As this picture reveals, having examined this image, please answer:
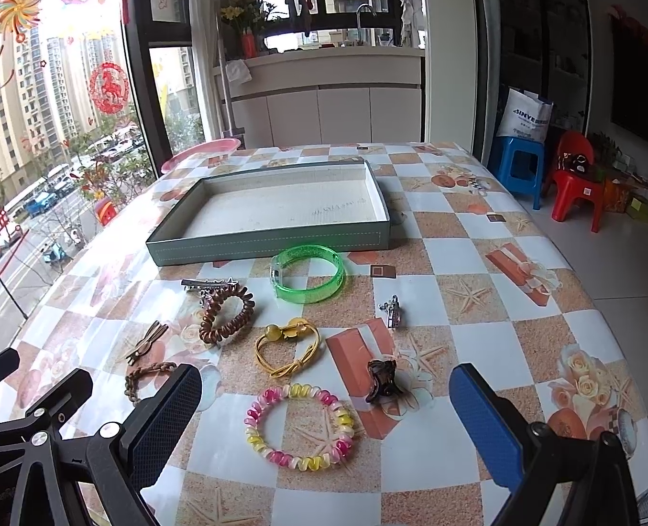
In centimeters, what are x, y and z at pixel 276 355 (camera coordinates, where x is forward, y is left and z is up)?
(22.1, 3.7, -7.2)

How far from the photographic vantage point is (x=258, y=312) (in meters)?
0.261

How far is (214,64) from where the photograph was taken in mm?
1344

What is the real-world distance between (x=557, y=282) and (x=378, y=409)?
9.58 inches

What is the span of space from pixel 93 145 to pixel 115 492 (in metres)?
1.288

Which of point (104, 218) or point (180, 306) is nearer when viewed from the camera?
point (180, 306)

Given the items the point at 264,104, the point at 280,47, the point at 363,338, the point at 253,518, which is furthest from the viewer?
the point at 280,47

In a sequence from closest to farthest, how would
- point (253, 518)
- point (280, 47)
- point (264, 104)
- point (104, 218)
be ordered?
point (253, 518) < point (104, 218) < point (264, 104) < point (280, 47)

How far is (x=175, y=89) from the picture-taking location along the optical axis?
50.74 inches

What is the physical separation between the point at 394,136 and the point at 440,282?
4.984ft

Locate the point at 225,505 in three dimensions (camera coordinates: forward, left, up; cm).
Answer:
(12.7, 6.1, -14.7)

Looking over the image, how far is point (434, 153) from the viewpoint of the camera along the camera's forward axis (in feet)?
1.921

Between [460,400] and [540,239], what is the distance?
329 mm

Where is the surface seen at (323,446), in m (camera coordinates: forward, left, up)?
(0.160, 0.000, -0.116)

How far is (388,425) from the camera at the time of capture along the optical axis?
16.8cm

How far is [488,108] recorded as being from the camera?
1.237 metres

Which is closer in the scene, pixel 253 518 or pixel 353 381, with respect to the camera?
pixel 253 518

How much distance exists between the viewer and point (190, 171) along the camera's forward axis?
24.29 inches

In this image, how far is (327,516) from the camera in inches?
4.82

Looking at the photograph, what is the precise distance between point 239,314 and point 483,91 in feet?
5.313

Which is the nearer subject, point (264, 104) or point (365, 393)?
point (365, 393)

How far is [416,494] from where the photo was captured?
12.7 centimetres

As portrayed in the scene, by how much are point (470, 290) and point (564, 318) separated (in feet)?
0.345
